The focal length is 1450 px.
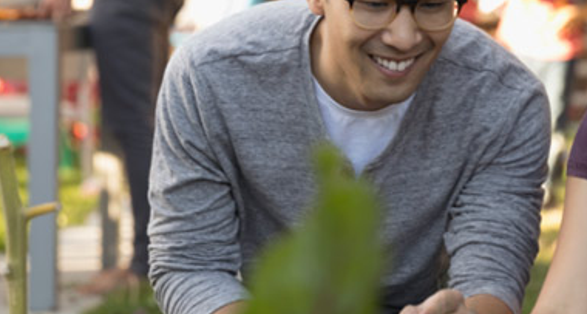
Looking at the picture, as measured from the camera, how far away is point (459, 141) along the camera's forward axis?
2127 millimetres

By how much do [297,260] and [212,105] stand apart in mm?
1640

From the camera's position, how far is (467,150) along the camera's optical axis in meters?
2.13

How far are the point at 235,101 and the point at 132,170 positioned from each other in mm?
2347

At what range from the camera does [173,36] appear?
740 cm

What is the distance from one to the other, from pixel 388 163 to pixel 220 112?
0.26 metres

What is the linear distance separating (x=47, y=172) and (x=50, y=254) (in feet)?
0.78

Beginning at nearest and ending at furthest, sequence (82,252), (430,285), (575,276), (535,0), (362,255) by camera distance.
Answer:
1. (362,255)
2. (575,276)
3. (430,285)
4. (82,252)
5. (535,0)

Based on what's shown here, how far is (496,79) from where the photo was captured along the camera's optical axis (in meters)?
2.14

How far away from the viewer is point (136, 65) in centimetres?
441

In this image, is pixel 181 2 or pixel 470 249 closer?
pixel 470 249

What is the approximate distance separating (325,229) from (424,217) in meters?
1.70

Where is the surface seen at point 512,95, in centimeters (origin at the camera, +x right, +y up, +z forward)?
(32, 9, 213)

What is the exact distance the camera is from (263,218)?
2198mm

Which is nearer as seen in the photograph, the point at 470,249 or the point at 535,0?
the point at 470,249

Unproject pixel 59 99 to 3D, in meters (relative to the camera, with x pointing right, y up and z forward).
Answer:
(-0.69, 0.17, 4.27)

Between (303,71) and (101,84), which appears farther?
(101,84)

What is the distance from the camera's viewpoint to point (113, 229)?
4942 mm

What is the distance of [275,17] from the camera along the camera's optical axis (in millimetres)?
2192

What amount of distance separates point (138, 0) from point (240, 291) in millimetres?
2494

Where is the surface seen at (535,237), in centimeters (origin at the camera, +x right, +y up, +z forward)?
(36, -12, 215)

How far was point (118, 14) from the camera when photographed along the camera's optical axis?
14.4 ft

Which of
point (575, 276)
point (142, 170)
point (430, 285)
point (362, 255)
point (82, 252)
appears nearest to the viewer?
point (362, 255)
